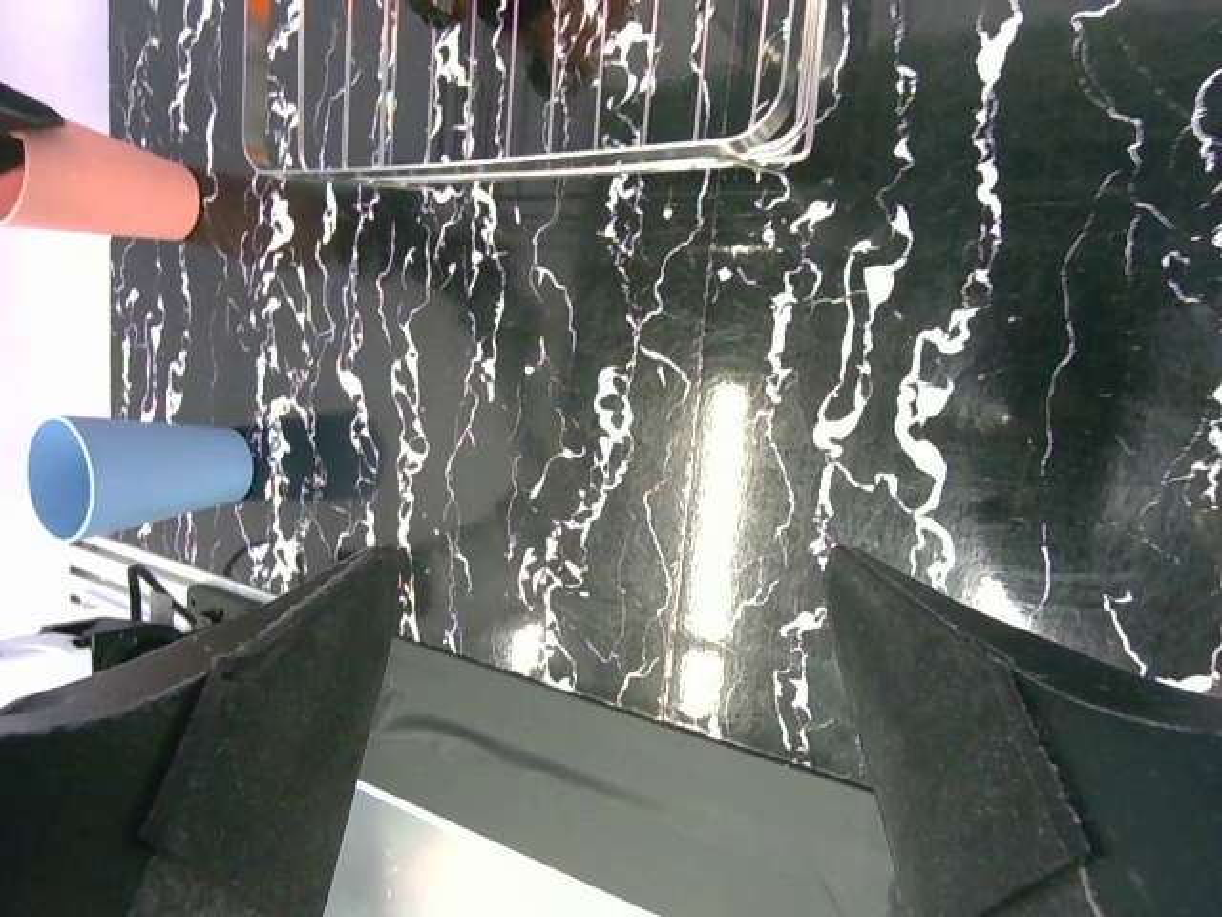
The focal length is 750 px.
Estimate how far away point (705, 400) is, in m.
0.411
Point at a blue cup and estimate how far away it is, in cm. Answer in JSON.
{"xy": [104, 476], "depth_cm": 48.8}
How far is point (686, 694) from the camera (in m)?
0.430
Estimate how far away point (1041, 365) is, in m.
0.333
